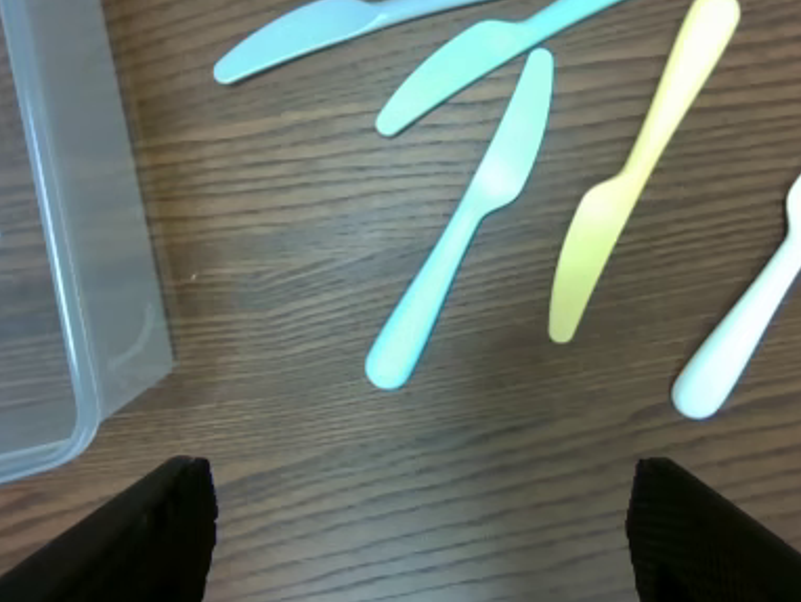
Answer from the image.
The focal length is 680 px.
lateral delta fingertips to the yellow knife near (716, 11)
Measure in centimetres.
13.6cm right to line up with the yellow knife near (716, 11).
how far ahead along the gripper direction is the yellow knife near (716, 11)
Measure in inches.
Still 9.8in.
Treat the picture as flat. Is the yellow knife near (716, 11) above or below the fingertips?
The yellow knife near (716, 11) appears above the fingertips in the picture.
